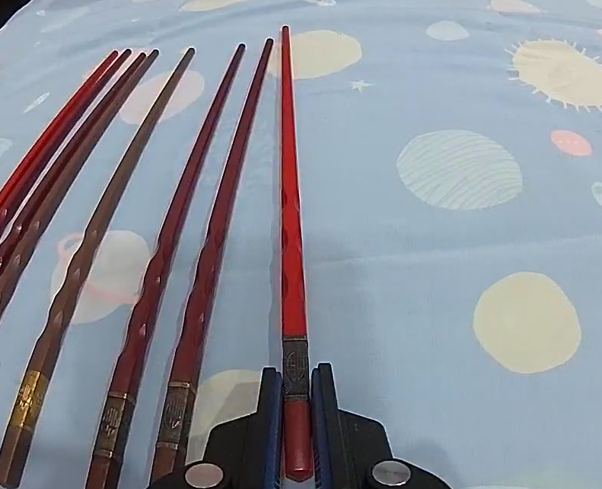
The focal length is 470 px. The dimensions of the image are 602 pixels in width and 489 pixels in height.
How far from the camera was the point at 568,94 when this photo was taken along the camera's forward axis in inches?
7.90

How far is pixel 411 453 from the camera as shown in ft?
0.368

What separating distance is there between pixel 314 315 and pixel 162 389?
51mm

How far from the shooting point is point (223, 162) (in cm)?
19.1

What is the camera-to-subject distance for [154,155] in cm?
20.0

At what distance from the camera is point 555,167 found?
170 mm

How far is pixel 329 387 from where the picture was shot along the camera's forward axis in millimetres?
105

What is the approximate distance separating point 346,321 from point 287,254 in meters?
0.031

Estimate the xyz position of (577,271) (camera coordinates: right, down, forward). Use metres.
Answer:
(0.093, 0.008, 0.139)

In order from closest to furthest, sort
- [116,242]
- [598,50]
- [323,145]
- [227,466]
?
[227,466], [116,242], [323,145], [598,50]

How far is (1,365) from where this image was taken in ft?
0.460

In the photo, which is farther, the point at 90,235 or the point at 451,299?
the point at 90,235

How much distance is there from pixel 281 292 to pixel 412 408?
0.180ft

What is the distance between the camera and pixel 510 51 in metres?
0.227

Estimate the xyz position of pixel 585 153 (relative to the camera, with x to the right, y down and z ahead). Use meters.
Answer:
(0.121, -0.040, 0.173)

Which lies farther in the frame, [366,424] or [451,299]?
[451,299]

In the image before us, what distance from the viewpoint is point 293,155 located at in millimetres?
186

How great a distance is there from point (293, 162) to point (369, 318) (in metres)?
0.073

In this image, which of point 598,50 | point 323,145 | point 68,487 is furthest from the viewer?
point 598,50

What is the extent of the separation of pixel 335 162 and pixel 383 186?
0.076 ft

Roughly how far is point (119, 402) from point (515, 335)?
0.119 m

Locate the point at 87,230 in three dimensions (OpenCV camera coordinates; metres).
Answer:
(-0.084, -0.006, 0.173)
